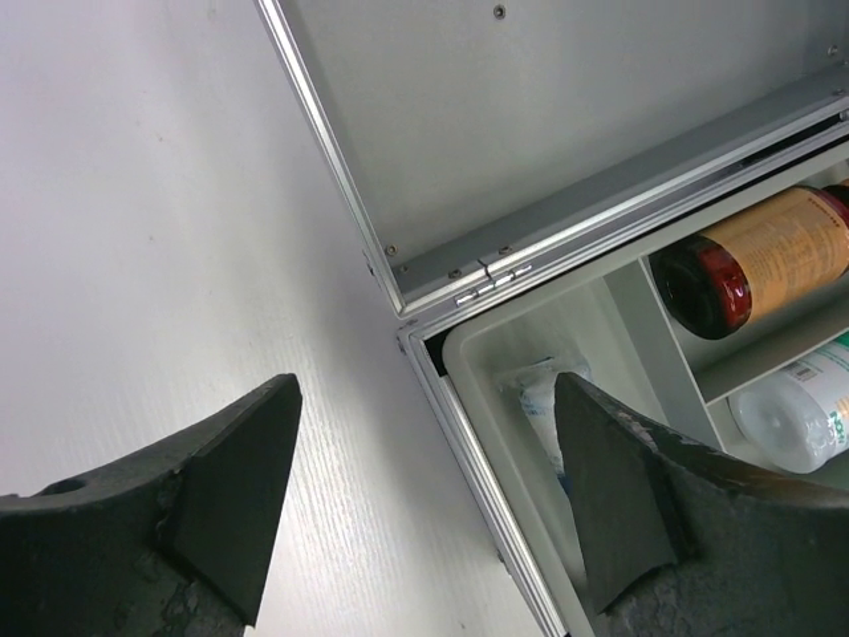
From the lens, the yellow label seen at (788, 242) is about 8 in away.
To line up with the yellow label seen at (788, 242), the gripper must shift right.
